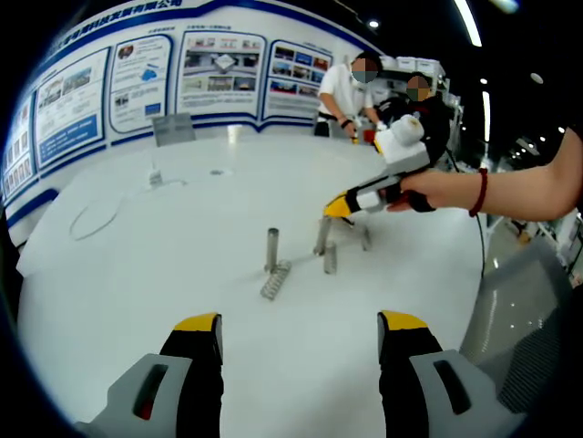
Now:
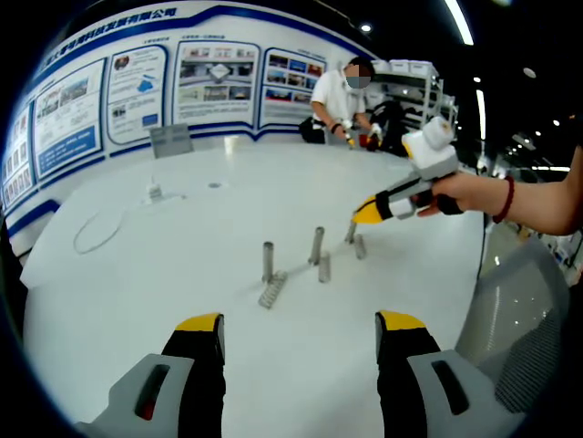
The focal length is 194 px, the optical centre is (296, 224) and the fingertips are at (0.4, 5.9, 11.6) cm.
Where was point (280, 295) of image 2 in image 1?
[284, 286]
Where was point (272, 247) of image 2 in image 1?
[277, 234]
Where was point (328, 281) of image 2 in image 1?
[333, 272]
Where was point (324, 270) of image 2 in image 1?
[330, 261]
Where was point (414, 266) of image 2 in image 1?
[421, 262]
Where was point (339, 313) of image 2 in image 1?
[344, 306]
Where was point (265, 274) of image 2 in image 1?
[268, 263]
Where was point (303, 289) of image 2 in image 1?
[307, 280]
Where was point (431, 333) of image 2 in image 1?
[433, 333]
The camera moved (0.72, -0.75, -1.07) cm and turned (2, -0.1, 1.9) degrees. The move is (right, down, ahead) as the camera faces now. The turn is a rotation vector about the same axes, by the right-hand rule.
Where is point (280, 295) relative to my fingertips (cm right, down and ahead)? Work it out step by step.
Match in image 1: (284, 286)
Lens distortion: small
Corrected for the turn = (284, 286) rotated by (-2, 0.1, -1.9) degrees = (286, 294)
Disparity in x = 286 − 280 = 6 px, too small to triangulate
Depth by eye ≈ 22.2 cm
Right of the camera ≈ -1.9 cm
Down from the camera ≈ 8.6 cm
Offset = (right, down, depth) − fingertips = (-1.9, 8.6, 22.2) − (0.4, 5.9, 11.6) = (-2.3, 2.7, 10.6) cm
Between the fingers? no
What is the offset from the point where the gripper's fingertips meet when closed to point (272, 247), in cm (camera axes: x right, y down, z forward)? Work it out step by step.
Match in image 1: (277, 234)
Lens distortion: small
Corrected for the turn = (277, 234) rotated by (-2, 0.1, -1.9) degrees = (278, 241)
Disparity in x = 278 − 272 = 6 px, too small to triangulate
Depth by eye ≈ 21.2 cm
Right of the camera = (x − centre x) × depth ÷ focal length = (272 − 296) × 21.2 ÷ 194 = -2.6 cm
Down from the camera = (y − centre y) × depth ÷ focal length = (247 − 224) × 21.2 ÷ 194 = 2.5 cm
Offset = (right, down, depth) − fingertips = (-2.6, 2.5, 21.2) − (0.4, 5.9, 11.6) = (-3.0, -3.4, 9.6) cm
Between the fingers? no
